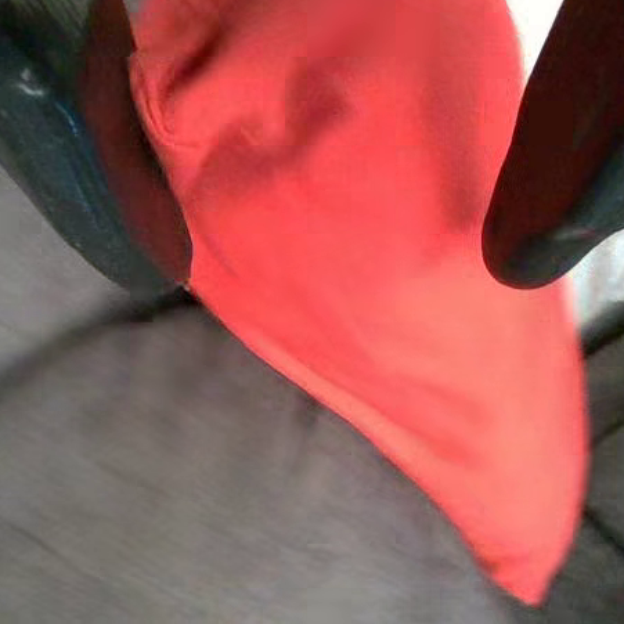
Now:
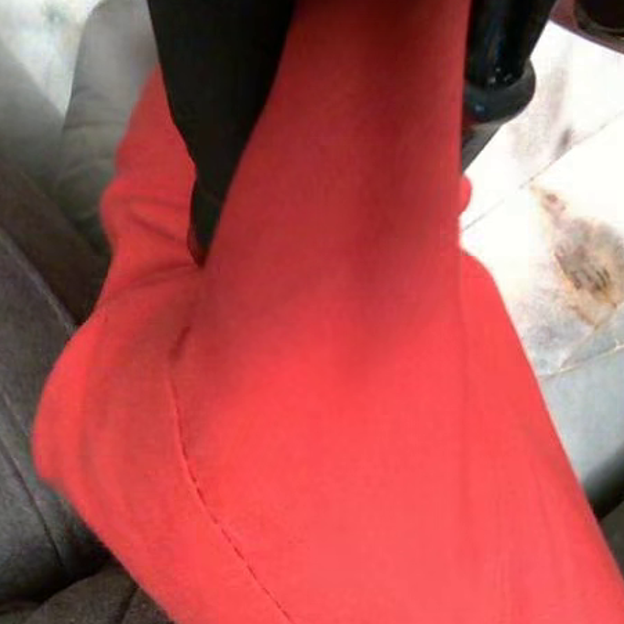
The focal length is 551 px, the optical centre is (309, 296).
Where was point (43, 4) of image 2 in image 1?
out of view
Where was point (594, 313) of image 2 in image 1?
hidden
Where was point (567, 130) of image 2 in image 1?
hidden
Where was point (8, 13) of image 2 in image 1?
out of view
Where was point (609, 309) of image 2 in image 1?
hidden
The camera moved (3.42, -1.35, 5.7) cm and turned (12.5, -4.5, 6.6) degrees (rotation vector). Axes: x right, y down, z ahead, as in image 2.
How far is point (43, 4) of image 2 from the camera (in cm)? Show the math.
In image 1: out of view, so can't triangulate
Depth ≈ 45.8 cm
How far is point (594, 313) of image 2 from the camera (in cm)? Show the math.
In image 1: hidden, so can't triangulate
Depth ≈ 78.7 cm
